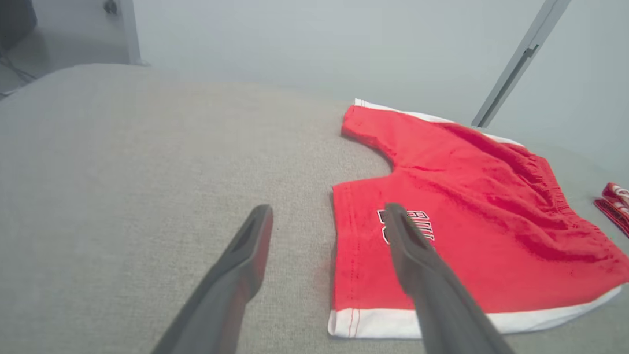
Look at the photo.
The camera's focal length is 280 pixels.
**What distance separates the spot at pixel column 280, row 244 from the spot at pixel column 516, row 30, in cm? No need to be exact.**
Around 88 centimeters.

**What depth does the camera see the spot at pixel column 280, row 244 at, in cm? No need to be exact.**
Its depth is about 24 centimeters.

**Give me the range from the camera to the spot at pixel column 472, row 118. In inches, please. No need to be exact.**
About 35 inches from the camera.

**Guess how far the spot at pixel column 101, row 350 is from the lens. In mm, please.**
166 millimeters or so.

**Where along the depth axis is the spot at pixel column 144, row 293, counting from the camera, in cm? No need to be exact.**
19 centimeters or so.

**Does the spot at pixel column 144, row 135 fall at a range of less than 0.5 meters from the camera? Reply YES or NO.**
YES

